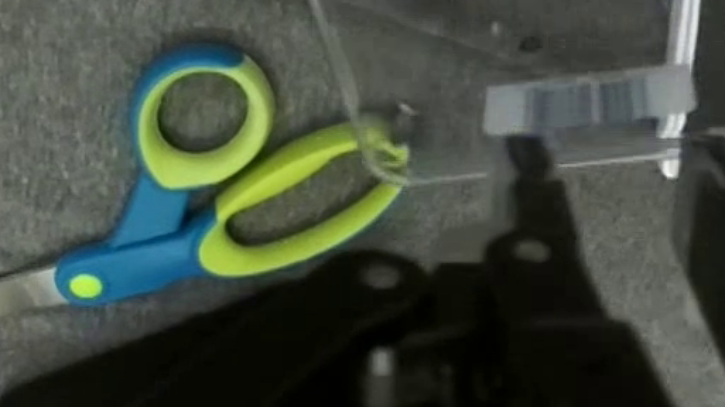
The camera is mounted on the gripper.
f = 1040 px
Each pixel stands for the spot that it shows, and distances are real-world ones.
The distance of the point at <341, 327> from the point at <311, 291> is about 9 mm.
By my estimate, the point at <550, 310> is 113 mm from the camera.
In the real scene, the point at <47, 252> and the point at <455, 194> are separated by 138 mm, point to point.
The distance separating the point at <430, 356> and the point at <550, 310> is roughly 15 mm.
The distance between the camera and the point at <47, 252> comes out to 360 mm.
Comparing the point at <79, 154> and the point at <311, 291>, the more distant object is the point at <79, 154>.
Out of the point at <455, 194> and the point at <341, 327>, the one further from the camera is the point at <455, 194>.
